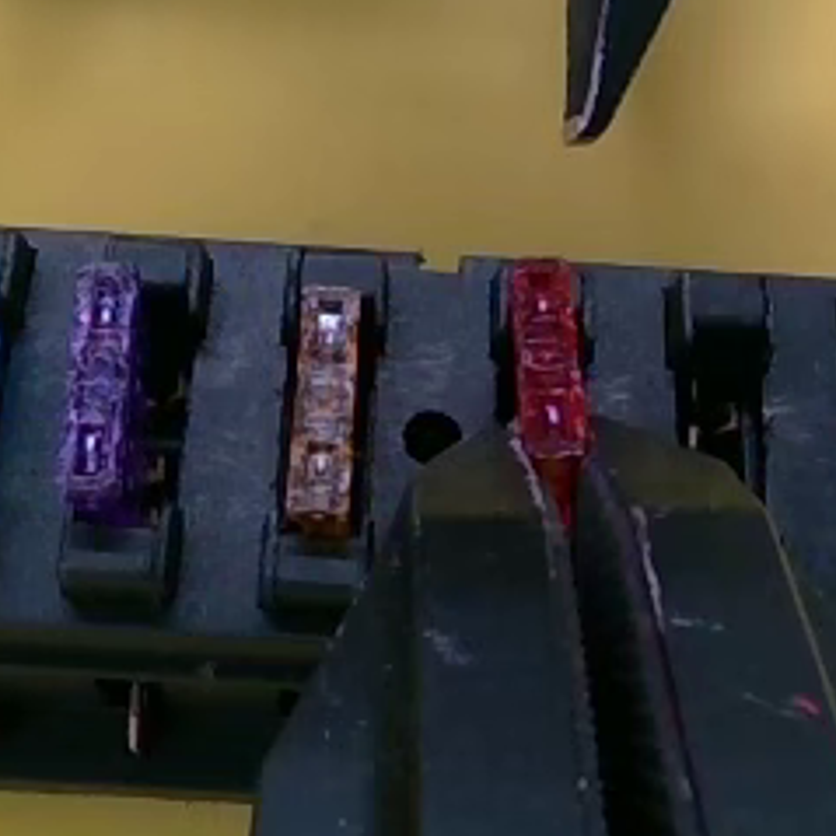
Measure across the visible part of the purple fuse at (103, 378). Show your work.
Real size ≈ 2.1 cm
Endpoints: (103, 264), (103, 522)
Size in pixels = 522 - 264 = 258 px
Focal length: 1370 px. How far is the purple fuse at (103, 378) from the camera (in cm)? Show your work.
Depth = focal length * real size / size in pixels = 1370 * 2.1 / 258 = 11.2 cm
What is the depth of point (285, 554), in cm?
10.5
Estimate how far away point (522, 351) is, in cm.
10.9
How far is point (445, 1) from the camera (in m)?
0.162
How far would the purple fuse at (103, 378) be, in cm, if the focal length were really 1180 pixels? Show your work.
Depth = focal length * real size / size in pixels = 1180 * 2.1 / 258 = 9.6 cm
